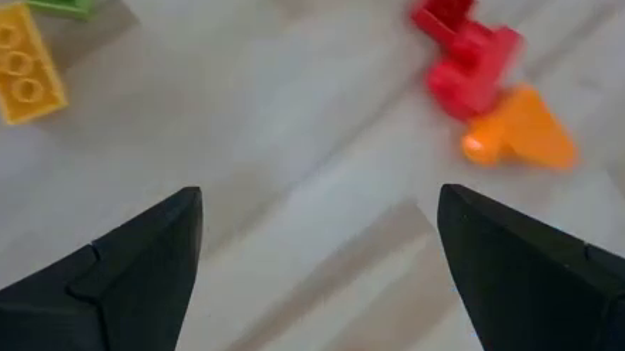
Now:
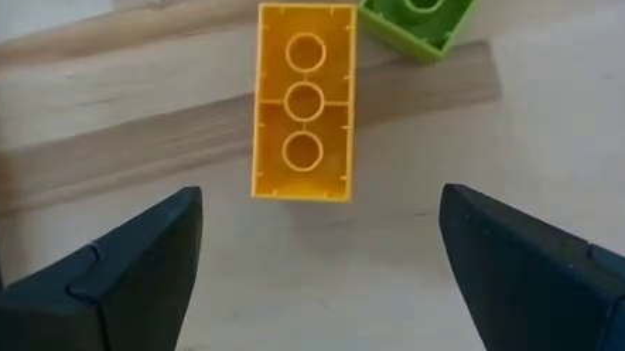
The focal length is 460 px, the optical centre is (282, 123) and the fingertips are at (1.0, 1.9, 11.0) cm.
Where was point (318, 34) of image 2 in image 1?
[8, 23]
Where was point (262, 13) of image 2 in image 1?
out of view
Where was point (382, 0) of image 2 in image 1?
out of view
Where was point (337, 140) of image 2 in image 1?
[44, 76]
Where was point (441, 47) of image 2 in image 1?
[84, 7]
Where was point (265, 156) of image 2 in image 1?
[8, 101]
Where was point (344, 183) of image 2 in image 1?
[57, 96]
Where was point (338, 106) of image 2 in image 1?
[37, 58]
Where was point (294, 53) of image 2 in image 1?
out of view
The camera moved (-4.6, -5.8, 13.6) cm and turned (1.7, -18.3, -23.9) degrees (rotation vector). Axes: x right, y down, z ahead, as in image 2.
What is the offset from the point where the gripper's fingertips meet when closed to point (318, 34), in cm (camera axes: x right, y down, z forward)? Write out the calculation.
Match in image 1: (8, 23)
Lens distortion: small
With the camera's turn undone = (8, 23) rotated by (-1.7, 18.3, 23.9) degrees = (229, -16)
Parallax in x = 229 − 318 = -89 px
Pixels from centre = 229 − 282 = -53 px
Depth = (focal length × move right − pixels from centre × move ahead) ÷ parallax = (460 × (-4.6) − (-53) × 13.6) ÷ (-89) = (-2116 − (-720.8)) ÷ (-89) = -1395.2 ÷ (-89) = 15.7 cm
Right of the camera = (x − centre x) × depth ÷ focal length = (318 − 282) × 15.7 ÷ 460 = 1.2 cm
Down from the camera = (y − centre y) × depth ÷ focal length = (34 − 123) × 15.7 ÷ 460 = -3.0 cm
Offset = (right, down, depth) − fingertips = (1.2, -3.0, 15.7) − (1.0, 1.9, 11.0) = (0.2, -4.9, 4.7) cm
Is that point where the fingertips would close? no
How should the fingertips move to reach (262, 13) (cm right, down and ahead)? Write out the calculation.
Match in image 1: out of view, so can't triangulate
Estimated depth ≈ 15.0 cm
Right of the camera = (x − centre x) × depth ÷ focal length = (262 − 282) × 15.0 ÷ 460 = -0.7 cm
Down from the camera = (y − centre y) × depth ÷ focal length = (13 − 123) × 15.0 ÷ 460 = -3.6 cm
Offset = (right, down, depth) − fingertips = (-0.7, -3.6, 15.0) − (1.0, 1.9, 11.0) = (-1.7, -5.5, 4.0) cm
Is that point where the fingertips would close? no
